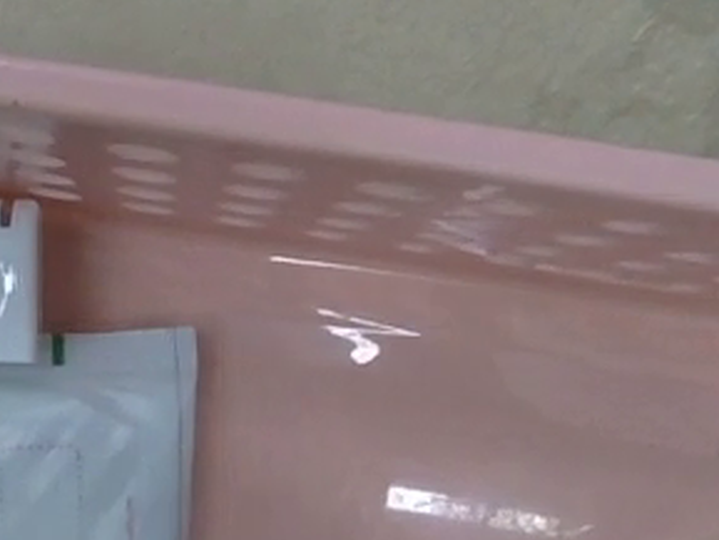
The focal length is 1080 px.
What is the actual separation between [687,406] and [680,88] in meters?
0.058

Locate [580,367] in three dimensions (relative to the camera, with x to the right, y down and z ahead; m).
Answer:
(0.039, 0.018, 0.207)

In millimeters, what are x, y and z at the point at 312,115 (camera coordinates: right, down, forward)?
(-6, -16, 118)

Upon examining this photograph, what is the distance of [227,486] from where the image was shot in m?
0.195

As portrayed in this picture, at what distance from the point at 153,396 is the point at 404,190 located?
0.068 m

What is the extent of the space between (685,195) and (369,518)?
9.7 cm

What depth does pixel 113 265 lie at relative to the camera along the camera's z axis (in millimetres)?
192

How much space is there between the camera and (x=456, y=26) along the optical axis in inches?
8.17

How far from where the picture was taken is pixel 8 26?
193 millimetres

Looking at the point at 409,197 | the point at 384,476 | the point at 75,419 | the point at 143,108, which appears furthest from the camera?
the point at 384,476

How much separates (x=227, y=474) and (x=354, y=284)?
0.041 meters

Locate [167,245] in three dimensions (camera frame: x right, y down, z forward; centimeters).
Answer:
(-3.5, -0.5, 19.3)

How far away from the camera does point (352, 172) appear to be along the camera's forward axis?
5.04 inches

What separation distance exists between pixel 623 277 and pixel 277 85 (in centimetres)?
6.8

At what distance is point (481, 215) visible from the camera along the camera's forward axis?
5.76 inches

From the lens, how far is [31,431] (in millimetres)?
175

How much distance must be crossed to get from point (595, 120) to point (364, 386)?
0.209 feet

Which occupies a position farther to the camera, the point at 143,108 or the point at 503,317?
the point at 503,317

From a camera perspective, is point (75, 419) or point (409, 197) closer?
point (409, 197)

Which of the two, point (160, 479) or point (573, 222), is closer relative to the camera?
point (573, 222)

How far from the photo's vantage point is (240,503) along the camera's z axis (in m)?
0.195

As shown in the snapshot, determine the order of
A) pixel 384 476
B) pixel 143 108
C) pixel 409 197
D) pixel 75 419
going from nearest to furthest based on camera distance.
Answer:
pixel 143 108
pixel 409 197
pixel 75 419
pixel 384 476

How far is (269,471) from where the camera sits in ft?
0.644
